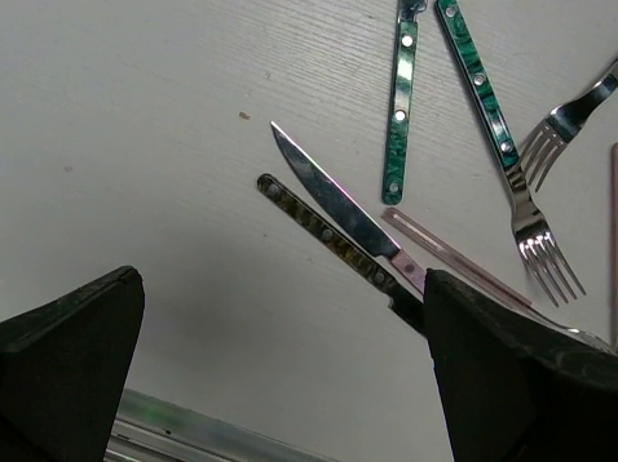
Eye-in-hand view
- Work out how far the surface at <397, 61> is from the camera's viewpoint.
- Estimated at 31.8 cm.
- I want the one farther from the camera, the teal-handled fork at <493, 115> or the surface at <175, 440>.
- That's the surface at <175, 440>.
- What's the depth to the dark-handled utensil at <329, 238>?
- Estimated at 33.6 cm.
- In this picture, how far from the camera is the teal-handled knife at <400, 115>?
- That's 32.4 cm.
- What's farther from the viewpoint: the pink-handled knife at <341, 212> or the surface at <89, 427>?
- The pink-handled knife at <341, 212> is further away.
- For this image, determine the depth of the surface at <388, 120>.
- The camera is 32.9 cm from the surface at <388, 120>.
